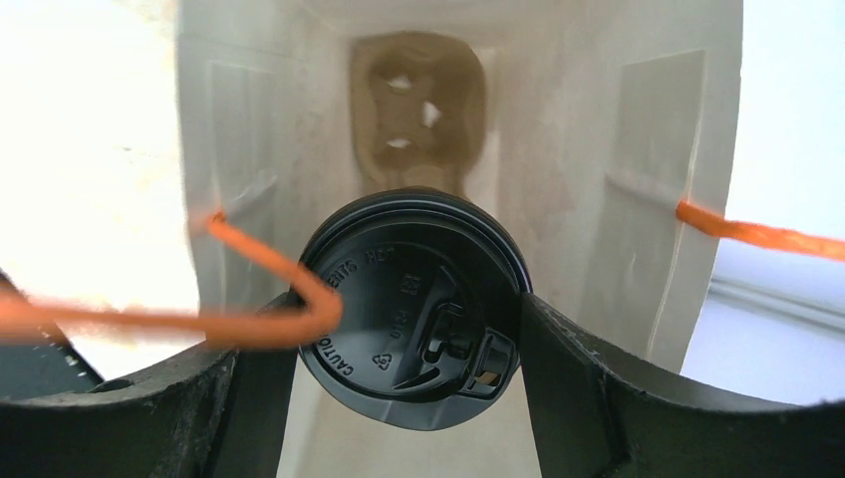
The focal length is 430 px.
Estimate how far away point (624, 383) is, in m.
0.075
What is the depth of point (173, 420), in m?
0.066
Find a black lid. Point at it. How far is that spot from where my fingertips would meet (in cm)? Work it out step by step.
Where the fingertips would meet: pixel (411, 301), depth ≈ 14.9 cm
Black lid: pixel (414, 309), depth ≈ 14.4 cm
Ahead = object depth - fingertip depth = 14.4 - 14.9 = -0.5 cm
Right of the fingertips ≈ 0.1 cm
Down from the fingertips ≈ 0.2 cm
Total distance = √(ahead² + right² + down²) = √((-0.5)² + 0.1² + 0.2²) = 0.5 cm
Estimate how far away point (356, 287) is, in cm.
14.1
